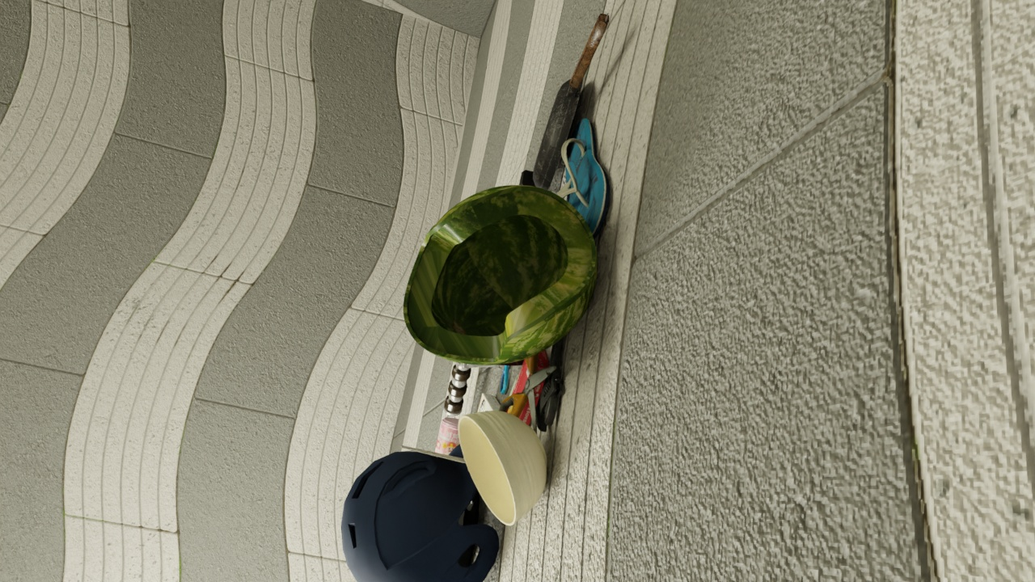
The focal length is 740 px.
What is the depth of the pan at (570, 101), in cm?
119.6
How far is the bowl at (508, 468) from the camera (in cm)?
96.1
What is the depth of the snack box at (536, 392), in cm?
111.5
